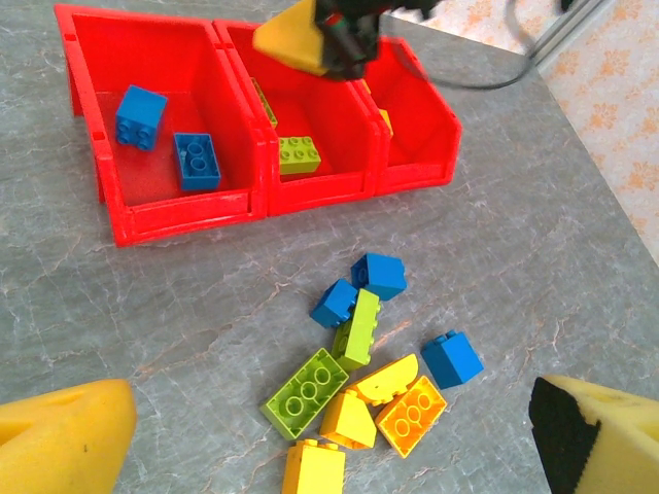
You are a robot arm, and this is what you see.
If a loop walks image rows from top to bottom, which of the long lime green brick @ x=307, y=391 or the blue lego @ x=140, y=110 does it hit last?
the long lime green brick

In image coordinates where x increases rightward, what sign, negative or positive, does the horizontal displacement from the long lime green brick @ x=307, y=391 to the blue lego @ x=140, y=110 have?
negative

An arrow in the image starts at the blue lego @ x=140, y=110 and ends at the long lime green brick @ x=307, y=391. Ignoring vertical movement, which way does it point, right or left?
right

